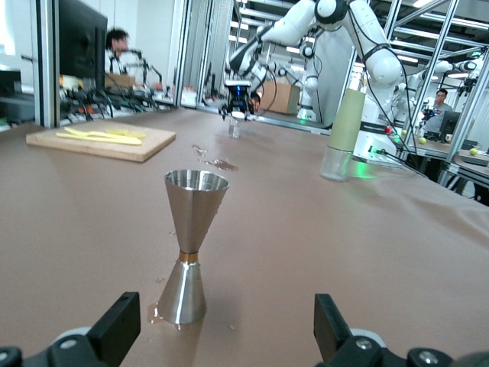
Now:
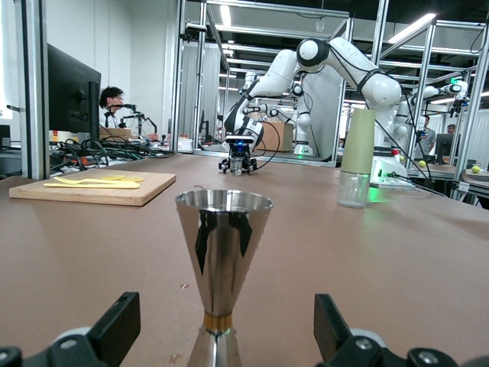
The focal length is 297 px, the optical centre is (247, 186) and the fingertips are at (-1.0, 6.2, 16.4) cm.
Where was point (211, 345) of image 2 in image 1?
[182, 271]
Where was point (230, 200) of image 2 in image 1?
[203, 176]
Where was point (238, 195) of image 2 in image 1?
[207, 175]
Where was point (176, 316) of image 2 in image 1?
[163, 253]
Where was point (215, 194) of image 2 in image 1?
[192, 173]
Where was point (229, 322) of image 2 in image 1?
[196, 258]
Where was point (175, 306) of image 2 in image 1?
[163, 247]
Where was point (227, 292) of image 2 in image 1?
[194, 239]
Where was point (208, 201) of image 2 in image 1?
[187, 178]
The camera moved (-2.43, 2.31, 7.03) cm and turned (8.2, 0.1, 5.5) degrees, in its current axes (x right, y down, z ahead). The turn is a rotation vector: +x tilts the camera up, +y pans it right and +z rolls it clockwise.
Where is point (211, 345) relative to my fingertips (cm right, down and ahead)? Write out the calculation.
Match in image 1: (182, 271)
Lens distortion: small
Without the rotation = (182, 271) rotated by (-8.2, -0.1, -5.5) degrees = (189, 326)
Disparity in x = 189 - 211 = -22 px
Pixels from centre = 189 - 247 = -58 px
Depth = (focal length * move right - pixels from centre * move ahead) / disparity = (297 * (-2.43) - (-58) * 7.03) / (-22) = (-721.71 - (-407.74)) / (-22) = -313.97 / (-22) = 14.3 cm
Right of the camera = (x - centre x) * depth / focal length = (211 - 247) * 14.3 / 297 = -1.7 cm
Down from the camera = (y - centre y) * depth / focal length = (345 - 186) * 14.3 / 297 = 7.7 cm
From the fingertips = (right, down, depth) - fingertips = (-1.7, 7.7, 14.3) - (-1.0, 6.2, 16.4) = (-0.7, 1.5, -2.1) cm
Is that point where the fingertips would close? maybe
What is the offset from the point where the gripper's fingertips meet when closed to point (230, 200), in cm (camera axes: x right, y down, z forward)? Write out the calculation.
Match in image 1: (203, 176)
Lens distortion: small
Without the rotation = (203, 176) rotated by (-8.2, -0.1, -5.5) degrees = (203, 223)
Disparity in x = 203 - 230 = -27 px
Pixels from centre = 203 - 247 = -44 px
Depth = (focal length * move right - pixels from centre * move ahead) / disparity = (297 * (-2.43) - (-44) * 7.03) / (-27) = (-721.71 - (-309.32)) / (-27) = -412.39 / (-27) = 15.3 cm
Right of the camera = (x - centre x) * depth / focal length = (230 - 247) * 15.3 / 297 = -0.9 cm
Down from the camera = (y - centre y) * depth / focal length = (200 - 186) * 15.3 / 297 = 0.7 cm
From the fingertips = (right, down, depth) - fingertips = (-0.9, 0.7, 15.3) - (-1.0, 6.2, 16.4) = (0.1, -5.5, -1.1) cm
Is that point where the fingertips would close? no
